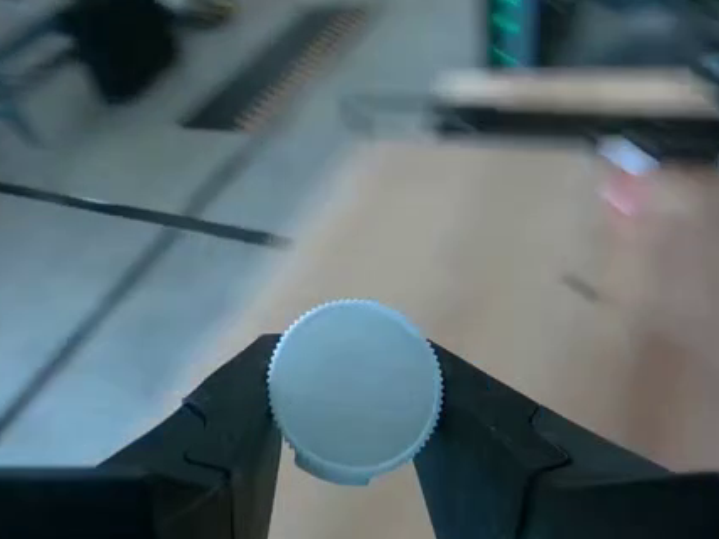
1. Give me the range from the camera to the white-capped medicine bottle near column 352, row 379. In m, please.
About 0.081 metres.
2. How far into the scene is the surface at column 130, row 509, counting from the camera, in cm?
About 3.3 centimetres.
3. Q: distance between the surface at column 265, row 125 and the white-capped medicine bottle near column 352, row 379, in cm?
About 264.4 centimetres.
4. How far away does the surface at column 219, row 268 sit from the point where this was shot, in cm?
About 188.6 centimetres.
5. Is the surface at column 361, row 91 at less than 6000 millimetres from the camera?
Yes.
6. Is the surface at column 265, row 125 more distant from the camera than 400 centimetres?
No.
